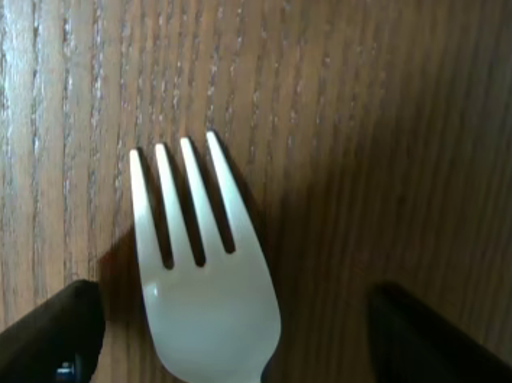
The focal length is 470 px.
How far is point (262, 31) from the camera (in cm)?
9.2
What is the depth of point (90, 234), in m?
0.097
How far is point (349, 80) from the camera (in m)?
0.097
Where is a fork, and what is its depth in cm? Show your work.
Pixel: (211, 301)
Edge pixels: (143, 288), (263, 259)
Apparent size = √((263 − 143)² + (288 − 259)²) = 123 px
Real size ≈ 2.6 cm
Depth = focal length × real size / apparent size = 470 × 2.6 / 123 = 9.9 cm
